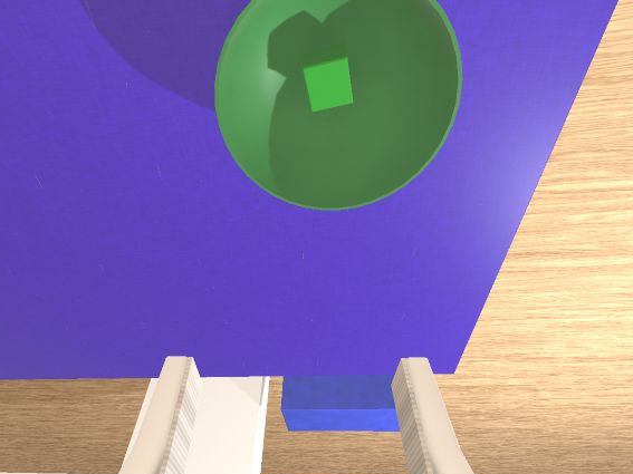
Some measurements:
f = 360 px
Q1. What is the forward (approach-axis) distance from the jaw tips to the bowl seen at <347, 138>, in centimeters? Tell me briefly.
A1. Still 29.7 centimetres.

Q2. What's the distance between the gripper's fingertips and the cube, in centimeters? Tell me briefly.
A2. About 26.5 centimetres.

Q3. What forward distance along the gripper's axis separates the fingertips from pixel <247, 139>, in centimeters? Tell me briefly.
A3. 26.2 centimetres more.

Q4. Relative to where the hand is now, is pixel <239, 112> left or right? Tell me briefly.
A4. Left, judging by the image.

Q5. How far is the fingertip position from pixel <442, 90>, in centimeters? Tell me briefly.
A5. About 27.6 centimetres.

Q6. i need the depth for pixel <239, 112>
I need it in centimeters. Tell me briefly.
A6. Somewhere near 32.8 centimetres.

Q7. Quick one: lateral offset from the jaws to the bowl, in centimeters? Tell me briefly.
A7. It's 5.3 centimetres right.

